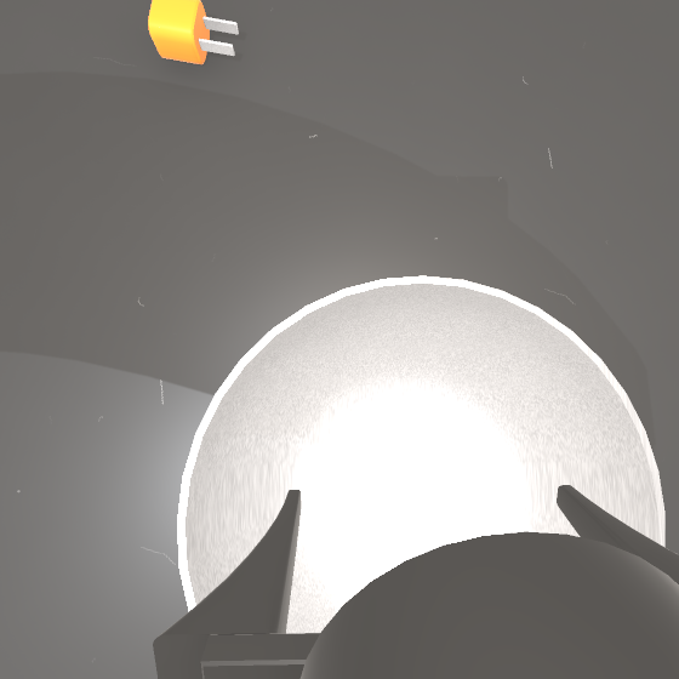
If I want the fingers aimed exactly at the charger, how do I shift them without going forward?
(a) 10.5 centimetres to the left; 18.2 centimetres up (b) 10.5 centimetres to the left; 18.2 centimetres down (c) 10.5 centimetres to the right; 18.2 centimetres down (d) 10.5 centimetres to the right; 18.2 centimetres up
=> a
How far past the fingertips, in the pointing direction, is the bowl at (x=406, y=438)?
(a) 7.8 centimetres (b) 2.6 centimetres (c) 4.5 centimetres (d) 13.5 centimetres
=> a
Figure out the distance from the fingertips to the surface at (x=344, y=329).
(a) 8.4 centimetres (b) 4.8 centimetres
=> a
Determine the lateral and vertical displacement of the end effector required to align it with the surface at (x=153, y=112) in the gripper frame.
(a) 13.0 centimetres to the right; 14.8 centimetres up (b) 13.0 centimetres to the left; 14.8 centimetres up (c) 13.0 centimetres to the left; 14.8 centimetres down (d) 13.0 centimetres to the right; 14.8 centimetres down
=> b
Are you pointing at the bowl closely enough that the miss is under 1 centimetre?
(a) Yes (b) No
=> b
